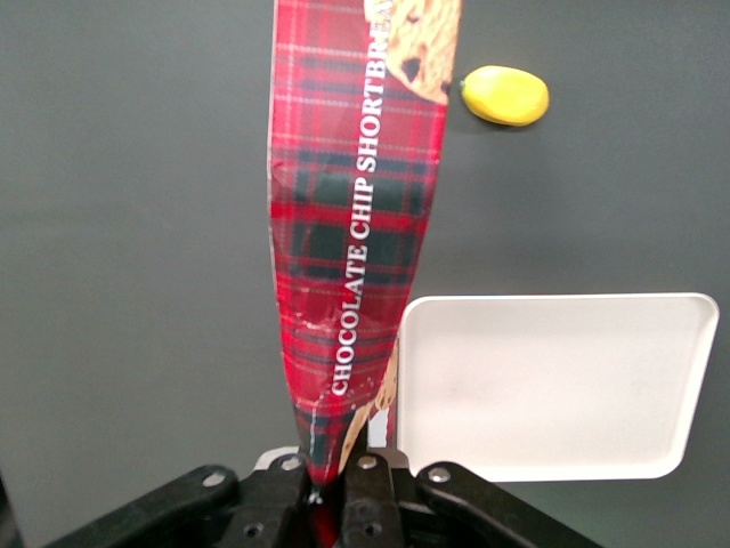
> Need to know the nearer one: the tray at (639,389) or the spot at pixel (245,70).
the spot at pixel (245,70)
